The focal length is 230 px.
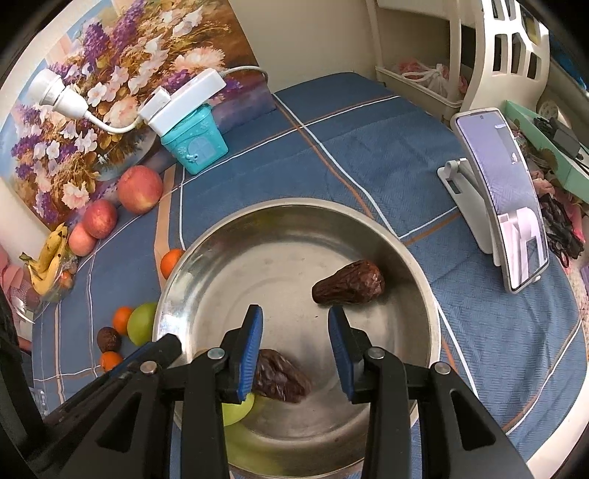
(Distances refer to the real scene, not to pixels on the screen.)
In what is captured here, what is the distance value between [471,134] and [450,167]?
0.223 feet

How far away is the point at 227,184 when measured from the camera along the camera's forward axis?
0.871 ft

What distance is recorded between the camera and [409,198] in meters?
0.199

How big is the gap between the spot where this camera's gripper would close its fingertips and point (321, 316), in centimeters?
5.4

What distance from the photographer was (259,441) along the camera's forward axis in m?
0.136

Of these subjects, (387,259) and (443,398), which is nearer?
(443,398)

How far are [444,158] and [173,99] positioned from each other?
34.7cm

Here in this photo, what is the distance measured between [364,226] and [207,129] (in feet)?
0.815

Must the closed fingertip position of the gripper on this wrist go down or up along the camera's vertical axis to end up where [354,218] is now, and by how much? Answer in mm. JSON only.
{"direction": "up", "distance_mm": 64}

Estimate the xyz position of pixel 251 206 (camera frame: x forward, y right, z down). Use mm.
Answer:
(202, -39, -43)

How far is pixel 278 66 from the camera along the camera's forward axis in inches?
13.06

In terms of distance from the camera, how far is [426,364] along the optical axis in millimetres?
113

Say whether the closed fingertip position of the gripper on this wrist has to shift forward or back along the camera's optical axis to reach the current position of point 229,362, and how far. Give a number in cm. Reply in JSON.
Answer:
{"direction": "back", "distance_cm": 5.6}

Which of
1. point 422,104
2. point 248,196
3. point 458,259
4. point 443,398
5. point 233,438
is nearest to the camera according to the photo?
point 443,398

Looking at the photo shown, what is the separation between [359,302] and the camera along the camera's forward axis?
153mm

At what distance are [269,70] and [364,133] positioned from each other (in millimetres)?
259

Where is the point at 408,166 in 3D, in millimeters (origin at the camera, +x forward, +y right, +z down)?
(215, 127, -96)

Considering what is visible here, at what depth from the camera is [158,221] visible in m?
0.276

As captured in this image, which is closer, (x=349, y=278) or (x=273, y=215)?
(x=349, y=278)

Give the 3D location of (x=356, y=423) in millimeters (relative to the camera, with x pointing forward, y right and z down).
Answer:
(129, 47, 127)

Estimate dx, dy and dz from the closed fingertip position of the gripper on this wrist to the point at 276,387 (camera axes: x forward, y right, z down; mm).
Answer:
(5, -13, 54)

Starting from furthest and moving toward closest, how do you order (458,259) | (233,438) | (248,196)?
(248,196) > (458,259) > (233,438)

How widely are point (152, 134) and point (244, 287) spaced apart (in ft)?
1.047

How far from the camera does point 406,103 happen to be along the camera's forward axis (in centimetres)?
27.1

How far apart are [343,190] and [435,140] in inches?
6.12

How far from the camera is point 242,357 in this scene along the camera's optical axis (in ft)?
0.248

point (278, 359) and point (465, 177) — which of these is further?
point (465, 177)
